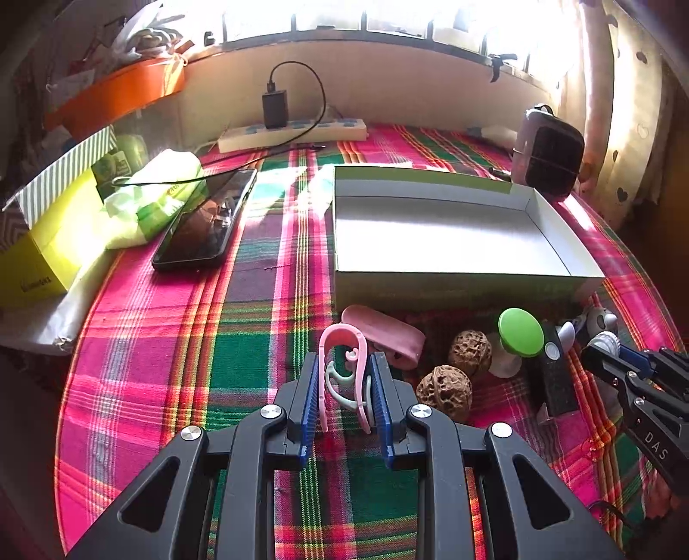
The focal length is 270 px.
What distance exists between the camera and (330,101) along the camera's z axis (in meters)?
0.43

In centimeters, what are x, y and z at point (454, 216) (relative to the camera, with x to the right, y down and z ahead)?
(10.9, -7.6, 24.2)

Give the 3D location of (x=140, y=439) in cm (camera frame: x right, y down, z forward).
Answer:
(-12.2, 8.7, 10.5)

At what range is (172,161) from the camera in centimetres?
23.5

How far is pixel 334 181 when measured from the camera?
0.23 meters

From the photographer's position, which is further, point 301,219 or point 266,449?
point 301,219

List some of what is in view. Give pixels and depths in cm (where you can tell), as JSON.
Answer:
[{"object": "black remote", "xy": [553, 379], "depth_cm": 11.2}, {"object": "phone", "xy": [204, 222], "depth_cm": 22.1}, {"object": "yellow box", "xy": [43, 250]}, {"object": "green-capped mushroom toy", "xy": [520, 331], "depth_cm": 12.5}, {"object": "pink case", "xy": [387, 334], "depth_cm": 13.4}, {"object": "charger", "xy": [275, 109], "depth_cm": 35.1}]

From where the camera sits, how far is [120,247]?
213 mm

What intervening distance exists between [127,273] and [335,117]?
18.39 inches

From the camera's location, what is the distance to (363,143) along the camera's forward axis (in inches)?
15.04

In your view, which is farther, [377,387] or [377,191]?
[377,191]

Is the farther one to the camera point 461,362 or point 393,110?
point 393,110

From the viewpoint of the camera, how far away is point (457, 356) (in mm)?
129

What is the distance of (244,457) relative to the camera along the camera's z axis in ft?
0.18

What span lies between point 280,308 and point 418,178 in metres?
0.18

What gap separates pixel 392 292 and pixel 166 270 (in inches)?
7.18

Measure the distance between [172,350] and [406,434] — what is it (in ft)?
0.50

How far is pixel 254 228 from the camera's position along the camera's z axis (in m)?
0.23
